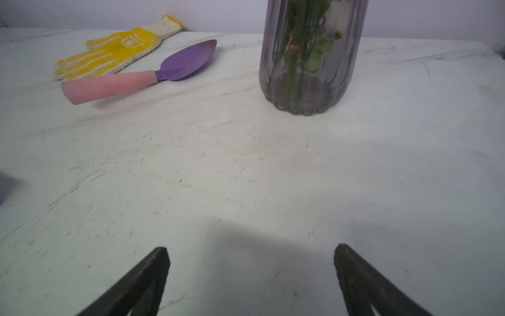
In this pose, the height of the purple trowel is 4 centimeters.
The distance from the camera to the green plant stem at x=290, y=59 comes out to 17 centimeters.
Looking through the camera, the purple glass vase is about 16 centimeters away.
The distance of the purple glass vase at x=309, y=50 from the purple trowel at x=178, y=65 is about 20 centimeters.
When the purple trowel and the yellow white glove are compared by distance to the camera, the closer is the purple trowel.
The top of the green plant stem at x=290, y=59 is 6 centimeters above the table.
